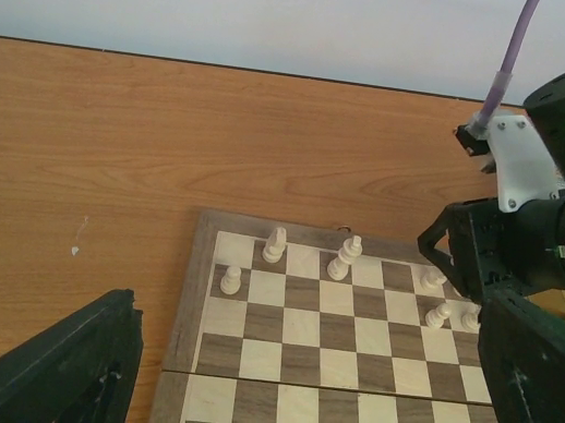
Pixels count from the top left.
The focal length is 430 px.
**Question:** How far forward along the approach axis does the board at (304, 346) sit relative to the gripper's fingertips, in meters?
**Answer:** 0.172 meters

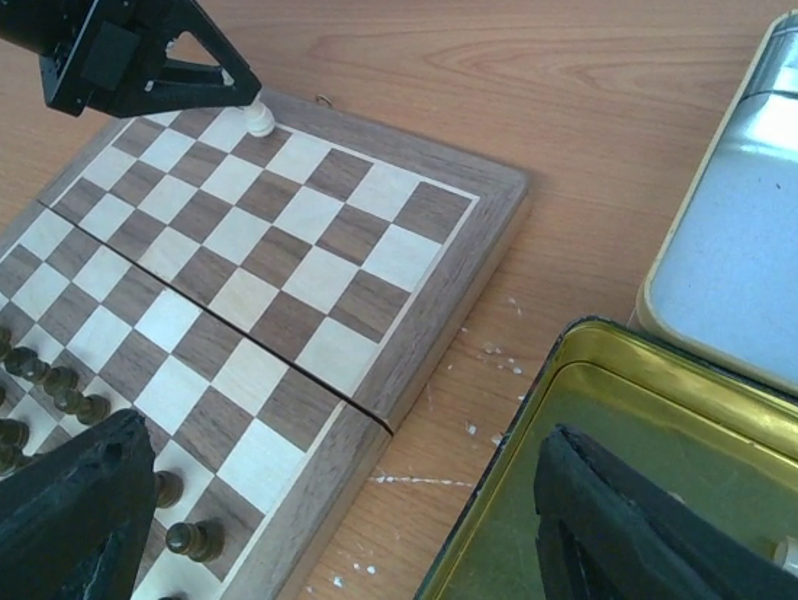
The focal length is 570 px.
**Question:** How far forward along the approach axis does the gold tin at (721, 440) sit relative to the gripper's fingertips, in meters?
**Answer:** 0.096 meters

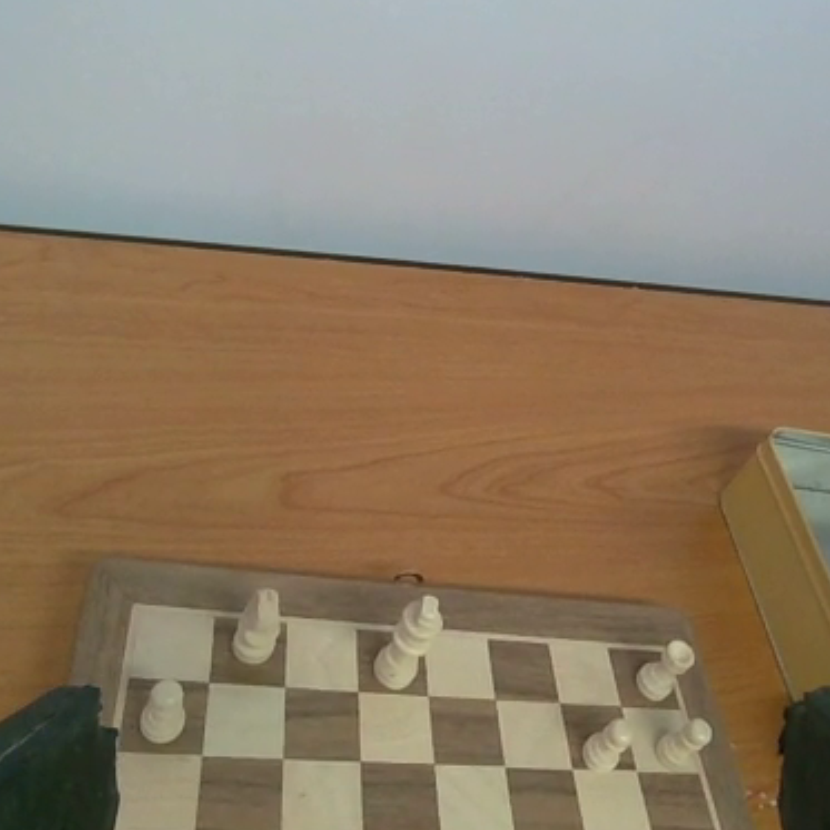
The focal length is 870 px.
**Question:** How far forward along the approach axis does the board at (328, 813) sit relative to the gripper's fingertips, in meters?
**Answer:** 0.163 meters

